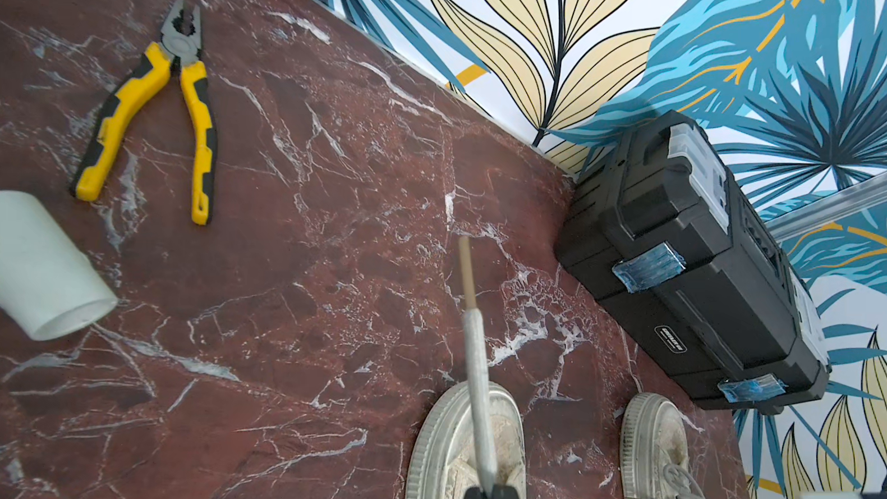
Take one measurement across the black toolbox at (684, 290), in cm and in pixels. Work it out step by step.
Real span ≈ 24.0 cm
Endpoints: (626, 330), (769, 233)
Span in the image = √((769 - 626)² + (330 - 233)²) = 173 px
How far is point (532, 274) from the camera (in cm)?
48.1
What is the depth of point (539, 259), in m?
0.50
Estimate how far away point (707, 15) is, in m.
0.45
